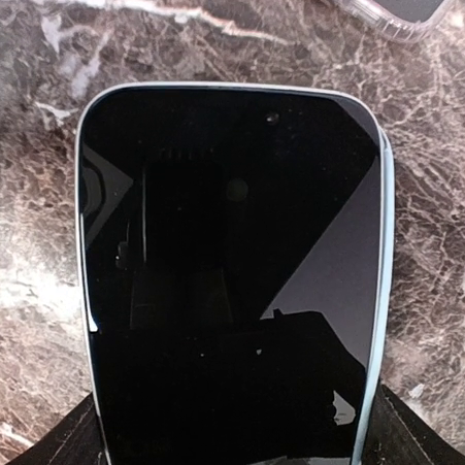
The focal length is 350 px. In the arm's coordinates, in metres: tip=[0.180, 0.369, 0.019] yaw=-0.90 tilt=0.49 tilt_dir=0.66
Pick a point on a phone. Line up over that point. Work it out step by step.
Phone: pixel (234, 203)
Going straight down, the gripper lands at: (239, 409)
Gap right in the picture ≈ 0.000 m
Gap up in the picture ≈ 0.058 m
Picture right, in the arm's axes = (cos(yaw), sin(yaw)) = (cos(-0.90), sin(-0.90)) = (0.622, -0.783)
Picture up, in the arm's axes = (-sin(yaw), cos(yaw)) = (0.783, 0.622)
Move = gap right × picture right + gap up × picture up = 0.000 × (0.622, -0.783) + 0.058 × (0.783, 0.622) = (0.045, 0.036) m
Target = tip + move = (0.180, 0.369) + (0.045, 0.036) = (0.225, 0.405) m
Distance to move = √(0.045² + 0.036²) = 0.058 m
Lined up to begin with (within 0.02 m)? 0.058 ≥ 0.02, so no
